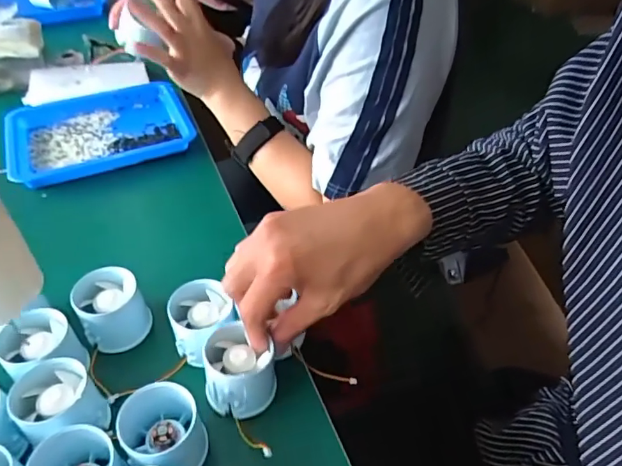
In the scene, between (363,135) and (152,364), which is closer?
(152,364)

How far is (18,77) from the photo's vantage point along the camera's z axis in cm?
75.5

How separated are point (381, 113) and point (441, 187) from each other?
14.6 cm

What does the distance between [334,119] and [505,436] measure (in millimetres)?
370

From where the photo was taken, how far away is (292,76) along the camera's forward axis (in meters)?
0.573

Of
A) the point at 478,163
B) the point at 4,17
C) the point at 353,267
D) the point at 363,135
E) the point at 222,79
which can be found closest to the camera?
the point at 353,267

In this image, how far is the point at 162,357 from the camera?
442 mm

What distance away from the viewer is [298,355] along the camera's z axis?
41.0 cm

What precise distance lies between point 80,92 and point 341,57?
0.448 metres

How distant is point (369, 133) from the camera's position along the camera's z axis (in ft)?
1.666

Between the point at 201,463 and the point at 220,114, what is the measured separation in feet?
1.237

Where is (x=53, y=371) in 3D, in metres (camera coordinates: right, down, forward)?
(-0.189, 0.101, 0.358)

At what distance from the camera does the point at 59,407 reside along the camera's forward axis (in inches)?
13.34

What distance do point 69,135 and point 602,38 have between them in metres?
0.615

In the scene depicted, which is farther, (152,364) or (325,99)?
(325,99)

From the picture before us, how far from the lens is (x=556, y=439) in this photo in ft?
1.538

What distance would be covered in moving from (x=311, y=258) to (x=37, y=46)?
0.639 meters

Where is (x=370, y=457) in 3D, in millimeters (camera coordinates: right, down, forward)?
(72, 275, 598)

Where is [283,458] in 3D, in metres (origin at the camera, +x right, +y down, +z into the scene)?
(-0.021, 0.171, 0.371)

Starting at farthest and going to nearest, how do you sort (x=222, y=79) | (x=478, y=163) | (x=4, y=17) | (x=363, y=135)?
1. (x=4, y=17)
2. (x=222, y=79)
3. (x=363, y=135)
4. (x=478, y=163)

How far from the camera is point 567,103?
1.264 feet

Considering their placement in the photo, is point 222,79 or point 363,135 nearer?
point 363,135

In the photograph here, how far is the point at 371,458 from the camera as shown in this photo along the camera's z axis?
598mm
